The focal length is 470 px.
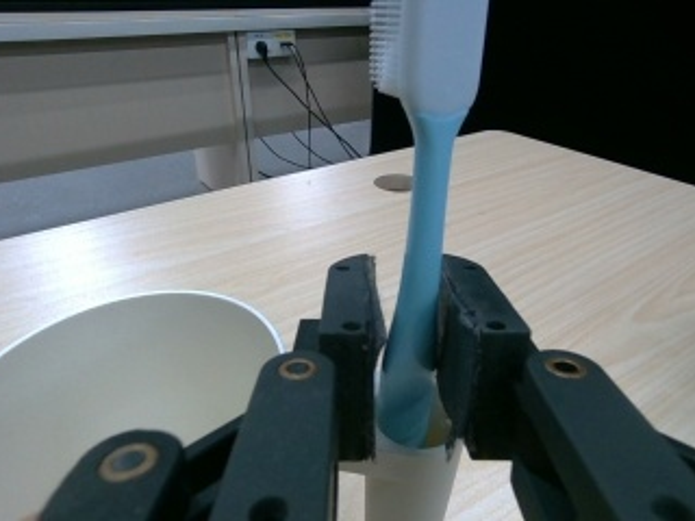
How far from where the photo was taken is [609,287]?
316 mm

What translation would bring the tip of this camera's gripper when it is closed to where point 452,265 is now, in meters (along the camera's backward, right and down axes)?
(0.016, 0.008, -0.006)

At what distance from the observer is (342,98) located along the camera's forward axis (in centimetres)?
157.2

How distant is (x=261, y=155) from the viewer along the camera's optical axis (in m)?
1.853

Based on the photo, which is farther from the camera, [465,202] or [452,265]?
[465,202]

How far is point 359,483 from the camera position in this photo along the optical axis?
0.191 m

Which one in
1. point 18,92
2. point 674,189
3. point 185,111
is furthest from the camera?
point 185,111

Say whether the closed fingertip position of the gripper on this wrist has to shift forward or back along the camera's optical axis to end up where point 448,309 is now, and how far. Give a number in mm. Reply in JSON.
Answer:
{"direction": "back", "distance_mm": 26}

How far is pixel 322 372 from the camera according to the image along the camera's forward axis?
2.70 inches

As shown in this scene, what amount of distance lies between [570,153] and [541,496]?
56.9 centimetres

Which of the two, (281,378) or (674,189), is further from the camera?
(674,189)

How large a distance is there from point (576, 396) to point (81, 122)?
1.466 metres

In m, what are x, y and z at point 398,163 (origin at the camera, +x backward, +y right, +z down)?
(-0.538, 0.059, -0.111)

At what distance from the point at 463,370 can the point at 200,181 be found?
1999 mm

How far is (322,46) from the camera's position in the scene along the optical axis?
1460 mm

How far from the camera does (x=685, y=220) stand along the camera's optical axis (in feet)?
1.328

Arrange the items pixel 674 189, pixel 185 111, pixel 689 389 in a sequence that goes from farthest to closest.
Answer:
1. pixel 185 111
2. pixel 674 189
3. pixel 689 389

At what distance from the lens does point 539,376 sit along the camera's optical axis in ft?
0.217

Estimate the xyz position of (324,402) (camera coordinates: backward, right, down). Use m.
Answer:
(-0.062, -0.003, 0.019)

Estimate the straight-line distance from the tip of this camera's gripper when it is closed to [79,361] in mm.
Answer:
92

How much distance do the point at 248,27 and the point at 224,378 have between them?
1.368 meters

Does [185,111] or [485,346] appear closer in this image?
[485,346]

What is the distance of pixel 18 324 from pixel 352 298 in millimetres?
272

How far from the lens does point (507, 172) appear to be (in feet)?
1.635

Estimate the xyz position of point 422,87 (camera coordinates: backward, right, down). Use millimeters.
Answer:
(-80, 13, -29)

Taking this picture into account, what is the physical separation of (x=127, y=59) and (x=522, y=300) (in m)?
1.294

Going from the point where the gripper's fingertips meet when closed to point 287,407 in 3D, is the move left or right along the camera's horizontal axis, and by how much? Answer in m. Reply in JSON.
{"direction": "left", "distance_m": 0.022}
